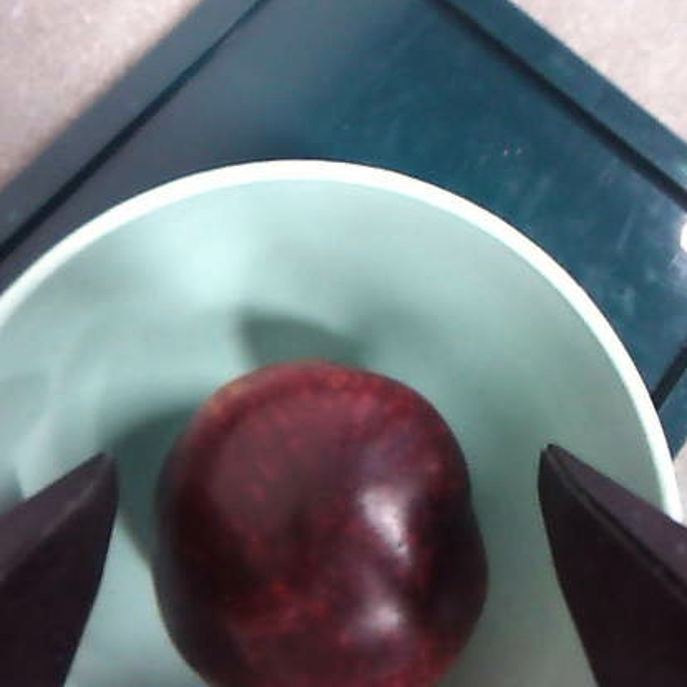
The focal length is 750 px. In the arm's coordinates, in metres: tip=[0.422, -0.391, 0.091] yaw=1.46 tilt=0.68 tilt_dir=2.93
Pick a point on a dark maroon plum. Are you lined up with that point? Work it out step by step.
Dark maroon plum: pixel (319, 521)
Going straight down, the gripper lands at: (337, 470)
Offset right in the image ≈ -0.003 m
Offset up in the image ≈ -0.008 m
Image right, in the arm's axes = (cos(yaw), sin(yaw)) = (cos(1.46), sin(1.46)) = (0.111, 0.994)
Image up, in the arm's axes = (-sin(yaw), cos(yaw)) = (-0.994, 0.111)
Move = offset right × image right + offset up × image up = -0.003 × (0.111, 0.994) + (-0.008) × (-0.994, 0.111) = (0.008, -0.004) m
New position = tip + move = (0.422, -0.391) + (0.008, -0.004) = (0.430, -0.395) m
Distance to move = √(0.008² + (-0.004)²) = 0.009 m
Lined up (within 0.02 m)? 0.009 < 0.02, so yes
